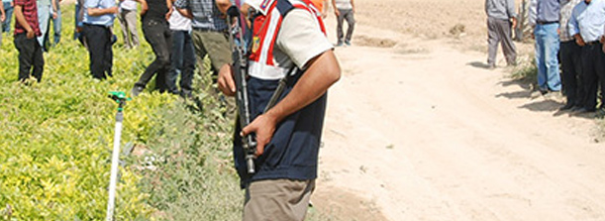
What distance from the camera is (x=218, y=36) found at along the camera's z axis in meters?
9.79

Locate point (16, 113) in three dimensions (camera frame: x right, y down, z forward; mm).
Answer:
(-3057, 33, 9695)

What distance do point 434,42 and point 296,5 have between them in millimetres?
18910

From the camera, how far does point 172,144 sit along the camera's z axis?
8301 mm

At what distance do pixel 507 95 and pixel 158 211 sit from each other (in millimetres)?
8135

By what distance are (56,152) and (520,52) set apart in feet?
42.7

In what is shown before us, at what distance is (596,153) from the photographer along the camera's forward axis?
10.0 metres

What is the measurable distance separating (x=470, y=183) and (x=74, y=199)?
4.14 m

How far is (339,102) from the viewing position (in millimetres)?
13537

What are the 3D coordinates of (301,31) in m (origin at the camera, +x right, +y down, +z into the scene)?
(0.00, -0.34, 3.93)

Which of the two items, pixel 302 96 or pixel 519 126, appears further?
pixel 519 126

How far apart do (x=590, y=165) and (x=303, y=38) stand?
6.36 metres

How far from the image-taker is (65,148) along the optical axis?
7.65 metres

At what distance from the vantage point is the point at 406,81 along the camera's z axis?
50.4 feet

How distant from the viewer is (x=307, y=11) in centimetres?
400

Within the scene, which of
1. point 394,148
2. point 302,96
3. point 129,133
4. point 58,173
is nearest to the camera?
point 302,96

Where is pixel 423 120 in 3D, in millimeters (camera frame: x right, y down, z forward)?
(1566, 128, 12147)

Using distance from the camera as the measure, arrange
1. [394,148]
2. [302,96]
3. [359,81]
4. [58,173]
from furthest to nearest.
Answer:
1. [359,81]
2. [394,148]
3. [58,173]
4. [302,96]

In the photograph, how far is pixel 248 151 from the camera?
406cm

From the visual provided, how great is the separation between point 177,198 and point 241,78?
280 centimetres

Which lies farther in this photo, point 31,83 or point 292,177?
point 31,83

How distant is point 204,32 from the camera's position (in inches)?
387

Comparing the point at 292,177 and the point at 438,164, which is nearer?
the point at 292,177
